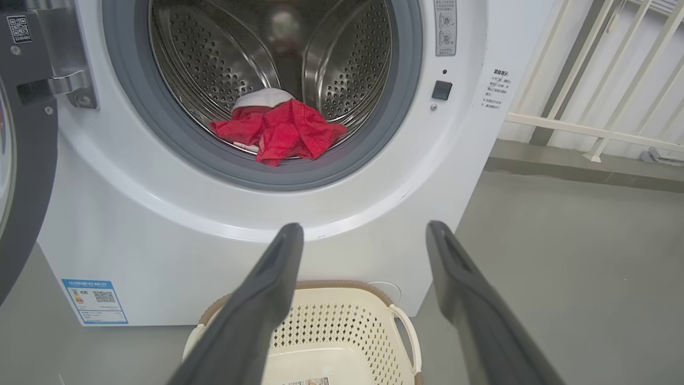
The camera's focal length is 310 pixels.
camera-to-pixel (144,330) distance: 0.551 meters
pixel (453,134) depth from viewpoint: 0.392 meters
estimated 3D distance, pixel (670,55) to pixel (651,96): 0.186 meters
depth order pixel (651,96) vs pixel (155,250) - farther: Pixel (651,96)
